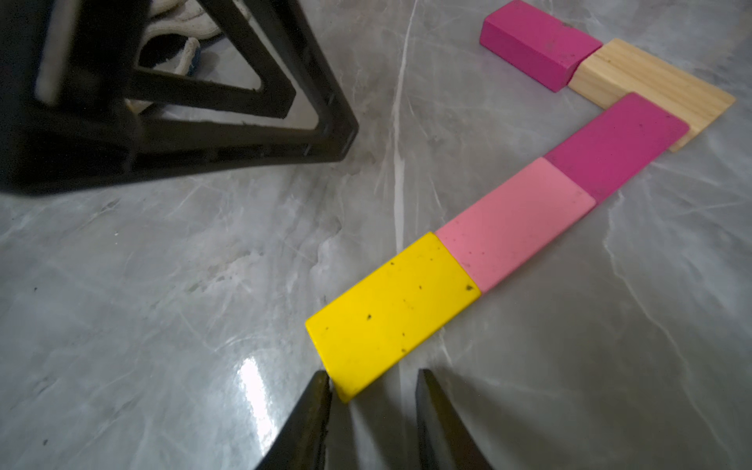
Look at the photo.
- What distance is the wood block at <377, 322> from the camera at? Roughly is fine.
- approximately 0.10 m
- What depth would a depth sensor at the camera report for the dark pink block at <635, 131>? Roughly is fine.
- approximately 0.12 m
- how long the wood block at <377, 322> is? Roughly is fine.
- approximately 0.06 m
